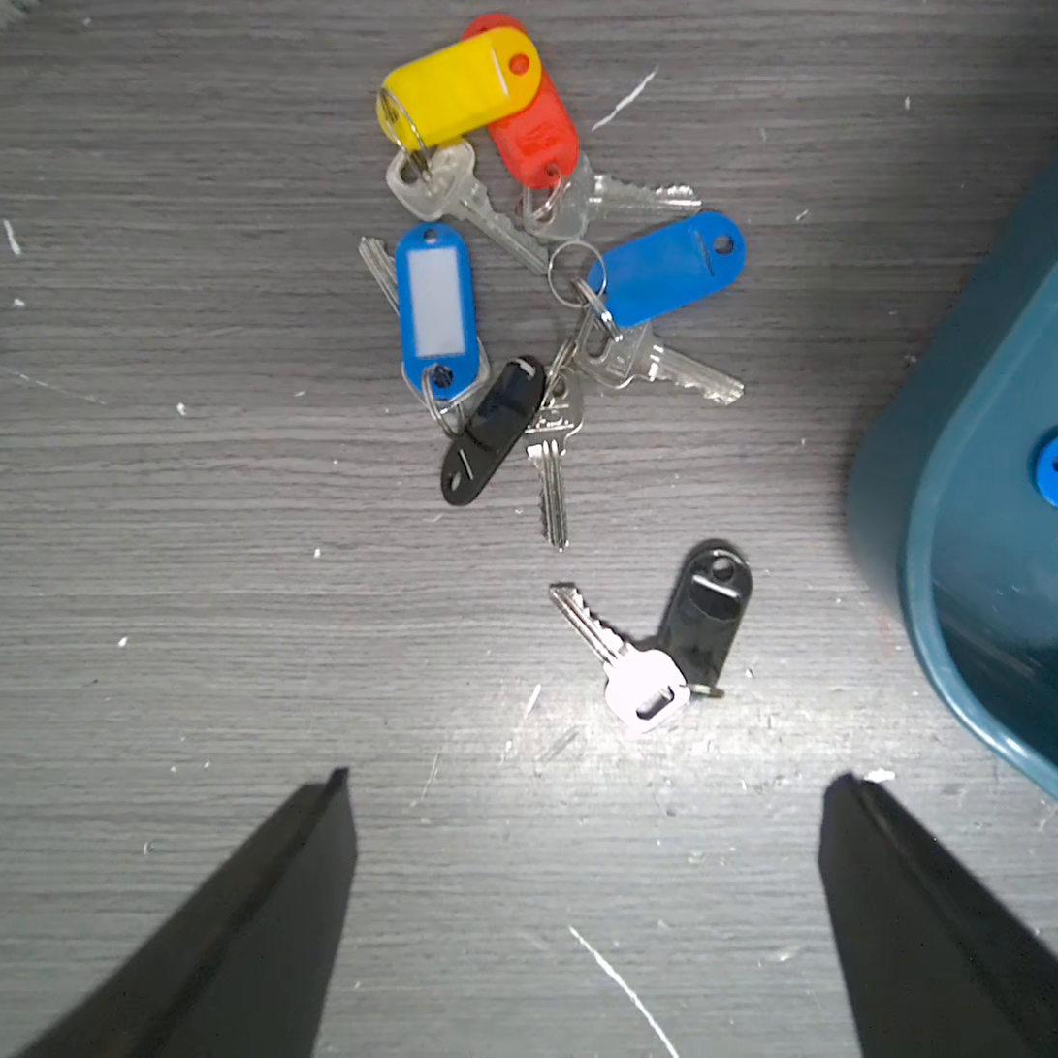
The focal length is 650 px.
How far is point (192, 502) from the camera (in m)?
0.20
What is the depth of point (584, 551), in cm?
20.4
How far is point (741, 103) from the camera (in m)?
0.19
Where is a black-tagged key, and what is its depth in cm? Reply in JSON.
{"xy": [502, 417], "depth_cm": 18.9}
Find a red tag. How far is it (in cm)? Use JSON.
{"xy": [534, 139], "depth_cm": 18.7}
